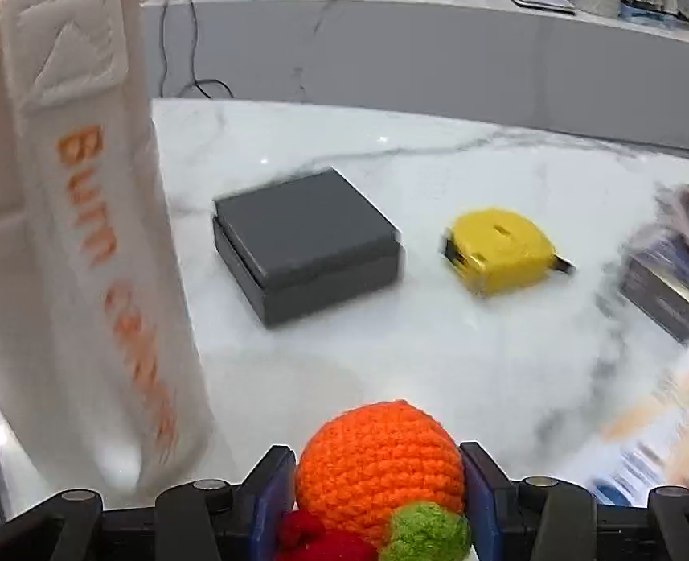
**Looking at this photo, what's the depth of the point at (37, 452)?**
Estimated at 17 centimeters.

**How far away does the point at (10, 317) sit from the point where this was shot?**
About 14 centimeters.

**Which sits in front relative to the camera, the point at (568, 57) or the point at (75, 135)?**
The point at (75, 135).

